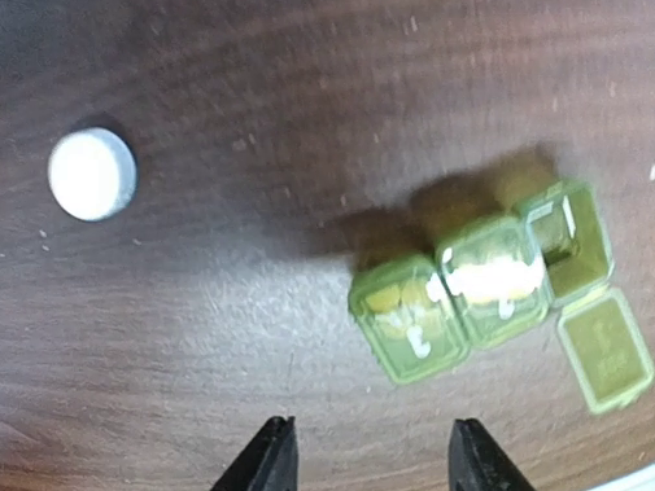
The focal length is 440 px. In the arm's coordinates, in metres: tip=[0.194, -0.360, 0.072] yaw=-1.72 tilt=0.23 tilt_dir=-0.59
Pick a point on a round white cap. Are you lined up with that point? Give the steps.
Round white cap: at (91, 161)
Where the gripper would land: (356, 320)
Gap right in the image ≈ -0.088 m
Gap up in the image ≈ 0.062 m
Image right, in the arm's axes = (cos(yaw), sin(yaw)) = (cos(-1.72), sin(-1.72)) = (-0.149, -0.989)
Image up, in the arm's axes = (-sin(yaw), cos(yaw)) = (0.989, -0.149)
Move = gap right × image right + gap up × image up = -0.088 × (-0.149, -0.989) + 0.062 × (0.989, -0.149) = (0.074, 0.078) m
Goal = tip + move = (0.194, -0.360) + (0.074, 0.078) = (0.268, -0.282) m
Distance to move = √(0.074² + 0.078²) = 0.108 m
Lined up (within 0.02 m)? 0.108 ≥ 0.02, so no
